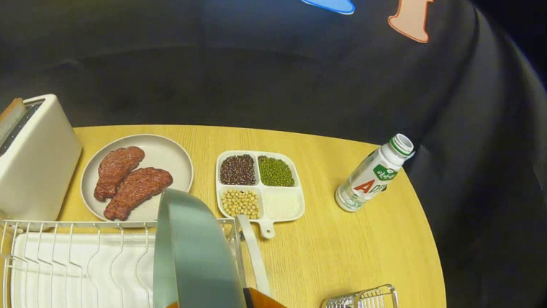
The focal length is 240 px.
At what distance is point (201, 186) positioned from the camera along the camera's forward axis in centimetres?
38.5

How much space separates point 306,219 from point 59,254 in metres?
0.421

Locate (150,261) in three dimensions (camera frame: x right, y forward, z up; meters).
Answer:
(-0.163, 0.253, -0.162)

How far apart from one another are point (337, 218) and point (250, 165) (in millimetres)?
202

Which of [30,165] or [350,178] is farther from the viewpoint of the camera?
[350,178]

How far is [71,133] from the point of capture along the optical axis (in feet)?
1.048

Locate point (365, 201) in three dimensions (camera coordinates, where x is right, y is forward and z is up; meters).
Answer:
(0.177, 0.413, -0.092)

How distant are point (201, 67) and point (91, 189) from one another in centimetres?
37.5

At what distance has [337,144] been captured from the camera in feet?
2.006

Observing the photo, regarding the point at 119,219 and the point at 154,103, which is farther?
the point at 154,103

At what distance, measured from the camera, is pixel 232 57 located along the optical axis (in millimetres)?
492

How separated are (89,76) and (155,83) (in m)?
0.167

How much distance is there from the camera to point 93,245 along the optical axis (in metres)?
0.237

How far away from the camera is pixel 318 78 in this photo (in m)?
0.587

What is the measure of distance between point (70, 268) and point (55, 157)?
206mm

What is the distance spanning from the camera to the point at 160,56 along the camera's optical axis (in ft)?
1.436

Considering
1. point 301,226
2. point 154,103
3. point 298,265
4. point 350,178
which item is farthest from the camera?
point 154,103

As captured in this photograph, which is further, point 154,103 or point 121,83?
point 154,103

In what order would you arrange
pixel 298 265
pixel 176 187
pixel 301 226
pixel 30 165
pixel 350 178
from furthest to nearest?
1. pixel 350 178
2. pixel 301 226
3. pixel 176 187
4. pixel 298 265
5. pixel 30 165

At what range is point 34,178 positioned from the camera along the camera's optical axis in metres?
0.197

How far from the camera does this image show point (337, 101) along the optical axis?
2.167ft

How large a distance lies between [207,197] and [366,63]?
563 millimetres

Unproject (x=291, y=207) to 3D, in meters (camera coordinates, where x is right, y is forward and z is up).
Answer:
(0.033, 0.397, -0.104)
